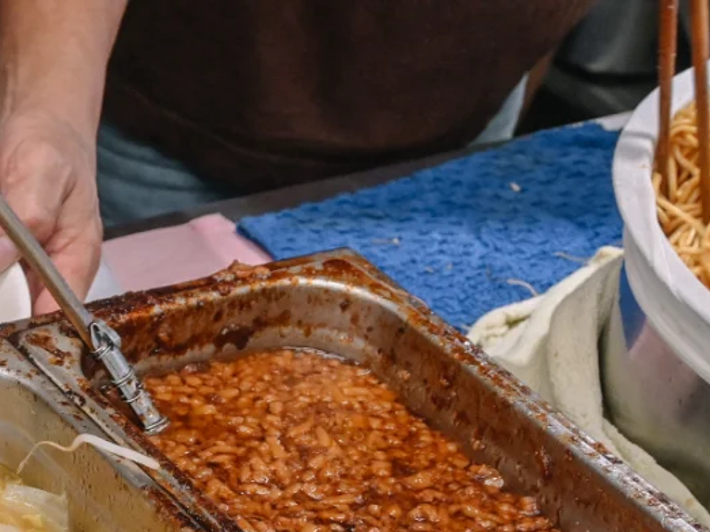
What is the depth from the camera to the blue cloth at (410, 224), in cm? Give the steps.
Opposite edges: (254, 241), (616, 135)
Actual size across the line of sight ≈ 18.4 cm
Apparent size = sqrt((616 - 254)^2 + (241 - 135)^2) = 377 px
Focal length ≈ 4150 px
Depth = focal length * actual size / apparent size = 4150 * 18.4 / 377 = 202.5 cm
